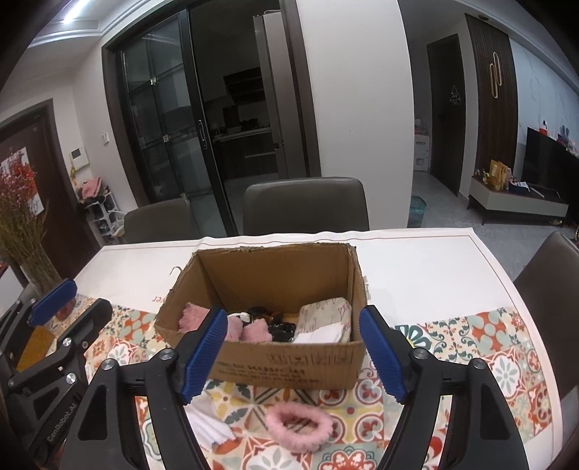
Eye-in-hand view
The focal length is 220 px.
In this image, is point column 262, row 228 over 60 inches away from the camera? no
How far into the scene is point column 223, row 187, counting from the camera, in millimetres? 1586
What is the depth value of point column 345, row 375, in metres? 0.218
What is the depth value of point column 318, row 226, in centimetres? 64.4
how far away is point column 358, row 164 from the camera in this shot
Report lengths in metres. 1.232
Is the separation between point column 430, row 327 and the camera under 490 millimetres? yes
